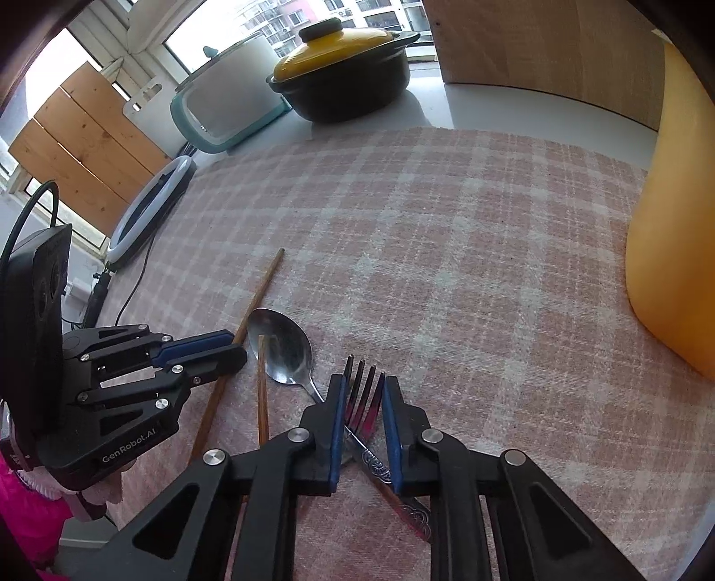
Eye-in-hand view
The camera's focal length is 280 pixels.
**what is distance between the fork near x=368, y=426 and the point at x=593, y=271
I need it in cm.**
14.7 cm.

**How far do you reckon the point at x=549, y=263 is from the point at x=527, y=398 (cm)?**
7.4 cm.

**Going by depth from the camera, is the point at x=527, y=398 the nearer one relative to the point at x=246, y=172? True or false?**
True.

**The point at x=486, y=234 vs the point at x=549, y=263: how much deeper into the scene is the first (cm)?**
2.0 cm.

**Which sits further from the lens, the fork near x=368, y=426 or the point at x=349, y=92?**
The point at x=349, y=92.

**For this image, determine the depth of the point at x=593, y=271. I need it in cm.**
10.9 cm.

**Depth reading at the point at x=458, y=421 (cm)?**
11.1 cm.

